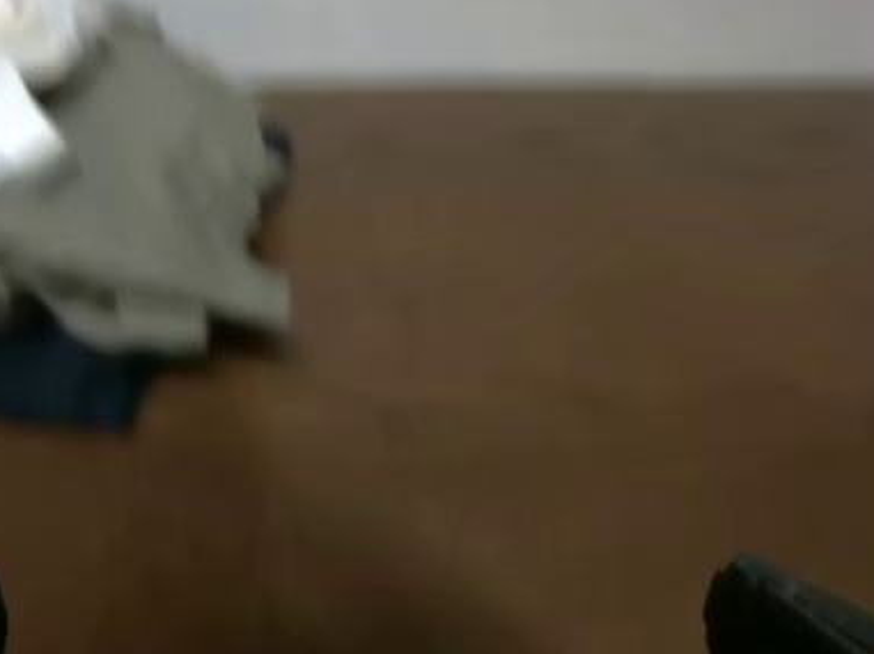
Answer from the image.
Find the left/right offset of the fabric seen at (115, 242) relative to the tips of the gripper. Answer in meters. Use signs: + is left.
0.086
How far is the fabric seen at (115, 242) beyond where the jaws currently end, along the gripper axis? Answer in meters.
0.181
